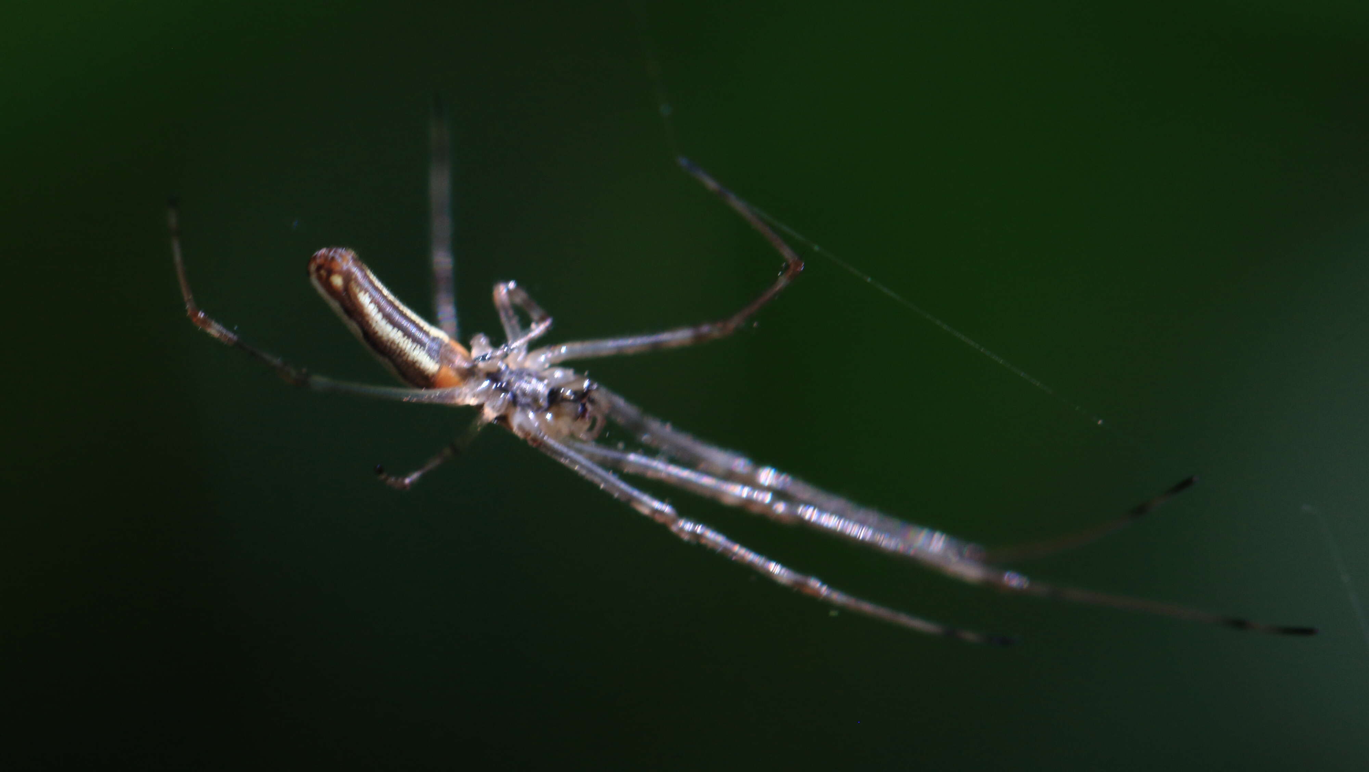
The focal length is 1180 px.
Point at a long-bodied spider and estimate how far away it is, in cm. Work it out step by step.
Pixel: (662, 455)
Edges: (169, 225), (1310, 627)
Span in the image = √((1310 − 169)² + (627 − 225)²) = 1210 px
Physical span ≈ 4.5 cm
Distance from the camera = focal length × physical span / span in the image = 1180 × 4.5 / 1210 = 4.4 cm
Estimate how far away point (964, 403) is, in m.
0.05
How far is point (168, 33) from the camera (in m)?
0.05
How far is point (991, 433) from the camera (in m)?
0.05
